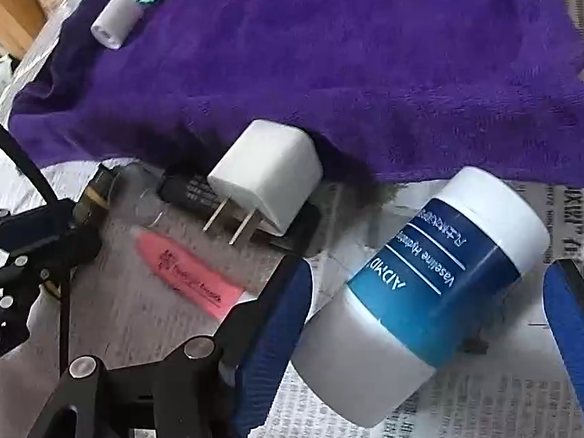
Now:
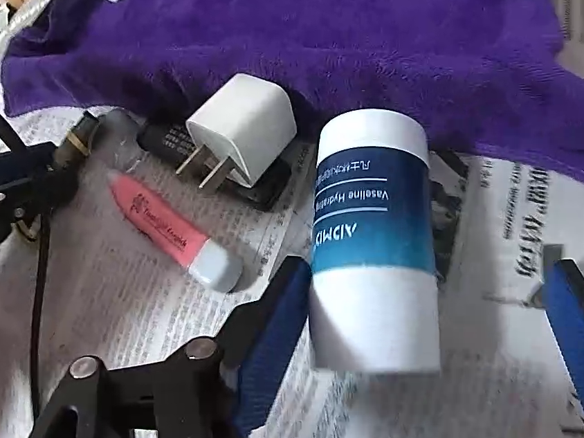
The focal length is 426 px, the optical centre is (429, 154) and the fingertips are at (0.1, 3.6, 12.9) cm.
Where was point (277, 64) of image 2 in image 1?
[295, 107]
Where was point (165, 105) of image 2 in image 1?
[182, 155]
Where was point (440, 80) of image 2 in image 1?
[467, 111]
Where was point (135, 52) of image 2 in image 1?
[144, 101]
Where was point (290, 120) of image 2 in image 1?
[315, 162]
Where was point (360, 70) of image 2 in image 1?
[384, 107]
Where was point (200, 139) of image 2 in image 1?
[225, 193]
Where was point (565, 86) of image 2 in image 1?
out of view
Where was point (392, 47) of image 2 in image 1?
[414, 79]
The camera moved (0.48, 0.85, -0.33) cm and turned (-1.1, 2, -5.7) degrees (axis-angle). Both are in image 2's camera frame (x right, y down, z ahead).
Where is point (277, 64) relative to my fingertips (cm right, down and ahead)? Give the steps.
Match in image 1: (295, 107)
Lens distortion: too large to triangulate
Estimated depth ~ 13.7 cm
Right of the camera ~ -5.2 cm
Down from the camera ~ -3.1 cm
Offset = (right, down, depth) - fingertips = (-5.2, -3.1, 13.7) - (0.1, 3.6, 12.9) = (-5.3, -6.7, 0.8) cm
If I closed now, would that point be between the fingertips? no
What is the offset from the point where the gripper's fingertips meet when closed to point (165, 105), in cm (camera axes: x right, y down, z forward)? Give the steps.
Match in image 1: (182, 155)
Lens distortion: too large to triangulate
Estimated depth ~ 16.5 cm
Right of the camera ~ -11.9 cm
Down from the camera ~ -2.2 cm
Offset = (right, down, depth) - fingertips = (-11.9, -2.2, 16.5) - (0.1, 3.6, 12.9) = (-12.0, -5.8, 3.6) cm
If I closed now, would that point be between the fingertips? no
